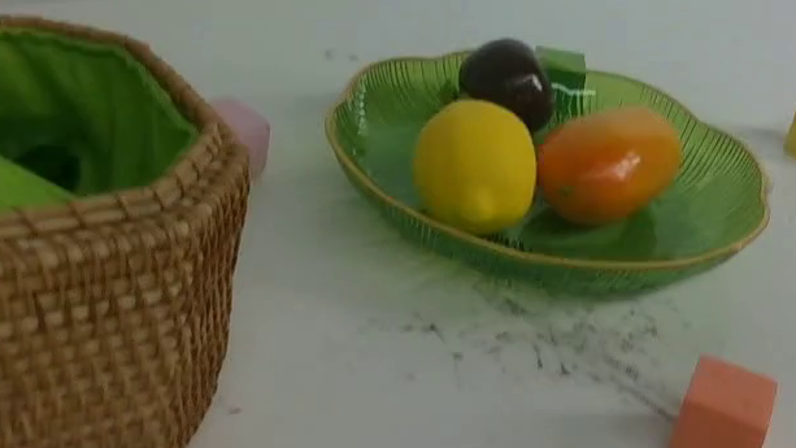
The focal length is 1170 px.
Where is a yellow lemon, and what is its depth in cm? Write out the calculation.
Pixel: (473, 153)
Opposite edges: (413, 166), (535, 166)
Size in pixels = 535 − 413 = 122 px
Real size ≈ 6.2 cm
Depth = focal length × real size ÷ size in pixels = 1170 × 6.2 ÷ 122 = 59.5 cm
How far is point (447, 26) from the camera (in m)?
0.883
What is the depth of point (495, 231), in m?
0.603
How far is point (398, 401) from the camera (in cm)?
49.6
